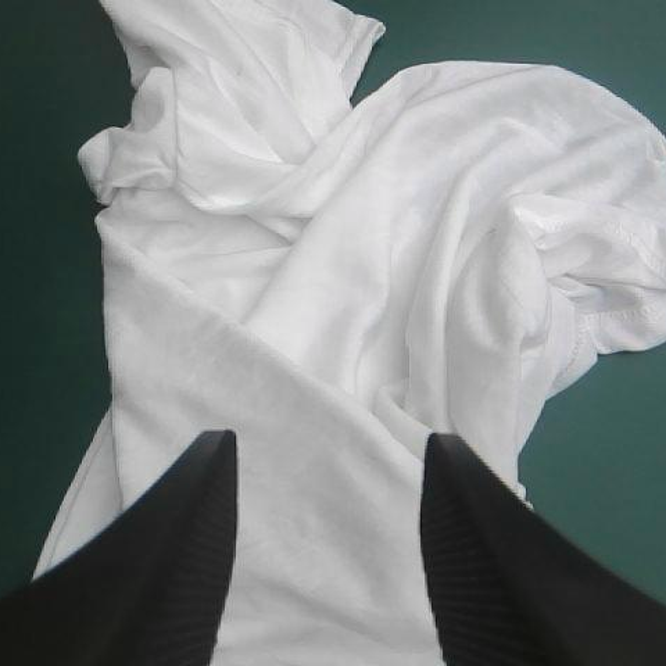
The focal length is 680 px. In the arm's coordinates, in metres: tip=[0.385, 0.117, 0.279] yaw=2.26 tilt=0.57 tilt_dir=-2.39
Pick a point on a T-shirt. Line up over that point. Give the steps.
T-shirt: at (337, 250)
Going straight down, the gripper lands at: (338, 458)
Error right in the picture: about -0.001 m
Error up in the picture: about 0.094 m
Picture right, in the arm's axes = (cos(yaw), sin(yaw)) = (cos(2.26), sin(2.26)) = (-0.636, 0.772)
Picture up, in the arm's axes = (-sin(yaw), cos(yaw)) = (-0.772, -0.636)
Move = error right * picture right + error up * picture up = -0.001 * (-0.636, 0.772) + 0.094 * (-0.772, -0.636) = (-0.072, -0.061) m
New position = tip + move = (0.385, 0.117) + (-0.072, -0.061) = (0.313, 0.056) m
Distance to move = sqrt((-0.072)^2 + (-0.061)^2) = 0.094 m
Lined up before moving (within 0.02 m)? 0.094 >= 0.02, so no
